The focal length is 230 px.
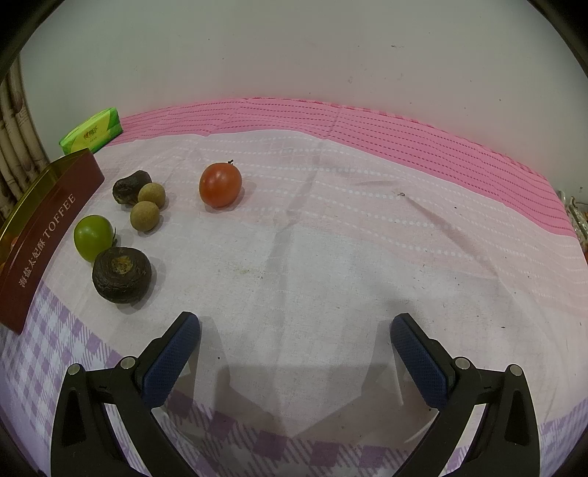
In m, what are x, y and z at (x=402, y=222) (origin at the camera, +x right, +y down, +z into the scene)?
(0.078, -0.019, 0.151)

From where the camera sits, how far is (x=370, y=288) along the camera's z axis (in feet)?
0.40

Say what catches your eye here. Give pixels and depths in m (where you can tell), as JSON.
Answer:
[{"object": "green fruit", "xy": [94, 237]}, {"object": "orange-red tomato", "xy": [221, 184], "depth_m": 0.148}, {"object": "dark wrinkled fruit", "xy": [129, 187], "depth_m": 0.150}]

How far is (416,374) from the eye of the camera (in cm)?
7.6

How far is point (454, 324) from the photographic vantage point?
0.354 feet

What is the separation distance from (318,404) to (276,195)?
142 mm

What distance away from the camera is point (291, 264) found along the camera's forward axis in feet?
0.42

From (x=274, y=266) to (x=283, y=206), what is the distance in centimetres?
5.0

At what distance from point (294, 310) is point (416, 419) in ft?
0.30

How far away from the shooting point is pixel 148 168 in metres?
0.21

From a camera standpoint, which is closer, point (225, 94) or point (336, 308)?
point (336, 308)

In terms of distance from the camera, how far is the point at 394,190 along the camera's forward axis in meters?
0.16

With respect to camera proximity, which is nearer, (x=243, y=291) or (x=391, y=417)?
(x=391, y=417)

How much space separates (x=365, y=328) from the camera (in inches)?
4.29

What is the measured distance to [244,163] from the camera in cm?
19.7

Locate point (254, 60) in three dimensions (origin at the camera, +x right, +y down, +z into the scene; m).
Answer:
(-0.066, -0.311, 0.270)

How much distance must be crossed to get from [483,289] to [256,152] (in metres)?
0.23
